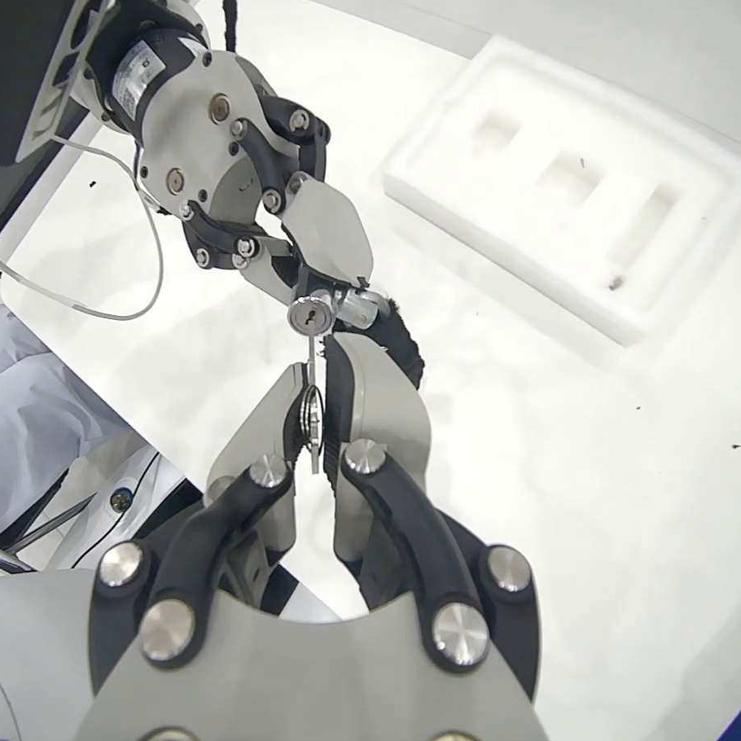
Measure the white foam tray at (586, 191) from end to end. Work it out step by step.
Real size ≈ 30.9 cm
Edges: (440, 98), (706, 268)
Apparent size = √((706 - 440)² + (268 - 98)²) = 316 px
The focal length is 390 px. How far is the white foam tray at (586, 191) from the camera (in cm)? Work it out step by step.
Depth = focal length · real size / apparent size = 390 · 30.9 / 316 = 38.1 cm
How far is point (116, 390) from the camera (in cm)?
47.8
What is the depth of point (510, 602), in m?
0.065
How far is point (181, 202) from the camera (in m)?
0.188
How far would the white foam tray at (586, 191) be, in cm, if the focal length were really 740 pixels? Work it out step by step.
Depth = focal length · real size / apparent size = 740 · 30.9 / 316 = 72.4 cm
